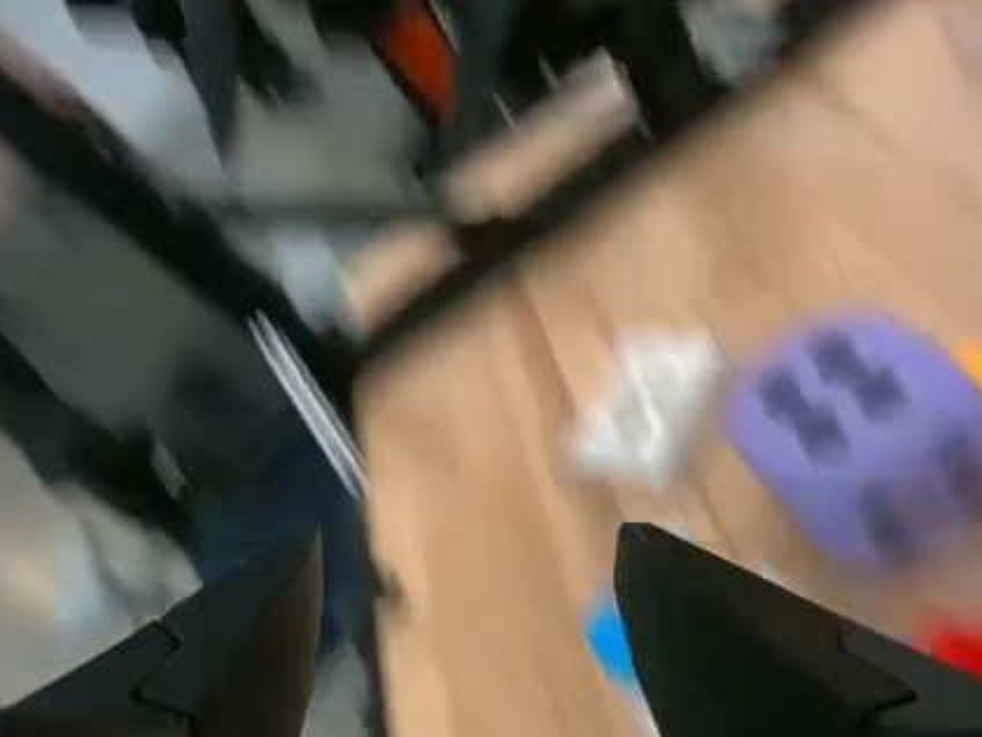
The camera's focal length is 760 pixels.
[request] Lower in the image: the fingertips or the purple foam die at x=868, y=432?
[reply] the fingertips
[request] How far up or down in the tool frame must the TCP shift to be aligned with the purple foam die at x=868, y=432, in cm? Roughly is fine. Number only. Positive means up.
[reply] -5
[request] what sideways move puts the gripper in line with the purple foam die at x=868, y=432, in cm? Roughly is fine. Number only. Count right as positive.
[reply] 17
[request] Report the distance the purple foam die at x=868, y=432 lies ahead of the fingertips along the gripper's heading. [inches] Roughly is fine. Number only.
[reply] 7
